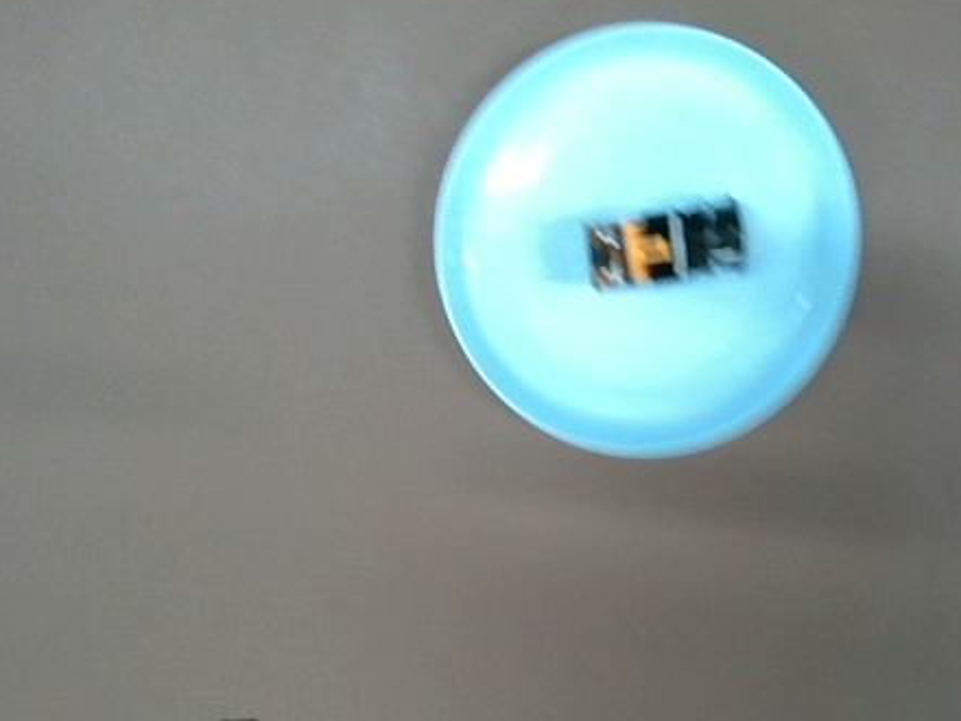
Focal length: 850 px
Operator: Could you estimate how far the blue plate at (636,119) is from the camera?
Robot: Approx. 37.2 cm
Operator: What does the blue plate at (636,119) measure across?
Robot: Approx. 18.7 cm
